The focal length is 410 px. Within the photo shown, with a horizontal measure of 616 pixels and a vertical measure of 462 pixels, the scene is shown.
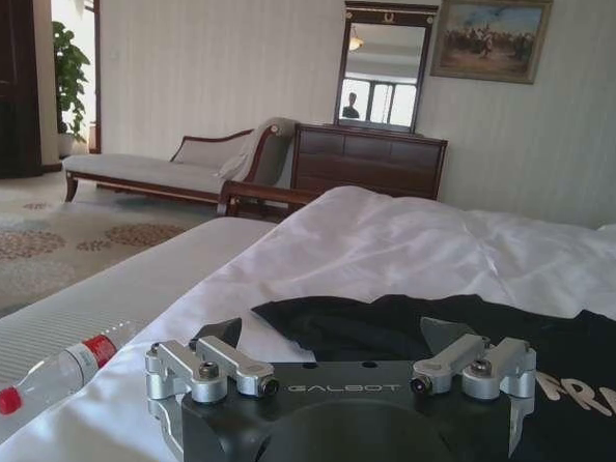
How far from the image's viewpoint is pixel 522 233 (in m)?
1.20

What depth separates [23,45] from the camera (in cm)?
399.5

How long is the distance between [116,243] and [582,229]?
2495 mm

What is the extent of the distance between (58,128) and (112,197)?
74.91 inches

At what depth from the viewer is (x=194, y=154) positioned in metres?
3.82

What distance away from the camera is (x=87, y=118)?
517.8 cm

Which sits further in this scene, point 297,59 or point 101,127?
point 101,127

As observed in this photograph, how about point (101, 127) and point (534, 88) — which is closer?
point (534, 88)

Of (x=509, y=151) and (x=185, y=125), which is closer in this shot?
(x=509, y=151)

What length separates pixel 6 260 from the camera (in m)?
2.16

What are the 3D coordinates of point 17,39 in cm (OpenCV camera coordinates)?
(-280.8, -184.8, 394.1)

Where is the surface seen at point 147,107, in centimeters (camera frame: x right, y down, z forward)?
(-154.3, -119.4, 393.8)

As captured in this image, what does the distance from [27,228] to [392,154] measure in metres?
2.60

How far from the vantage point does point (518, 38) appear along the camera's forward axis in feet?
10.44

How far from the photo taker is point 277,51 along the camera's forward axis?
11.771ft

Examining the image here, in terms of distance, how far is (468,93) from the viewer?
10.989 ft

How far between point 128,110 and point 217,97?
939mm

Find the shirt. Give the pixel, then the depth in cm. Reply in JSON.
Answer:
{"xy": [391, 327], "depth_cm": 49.5}
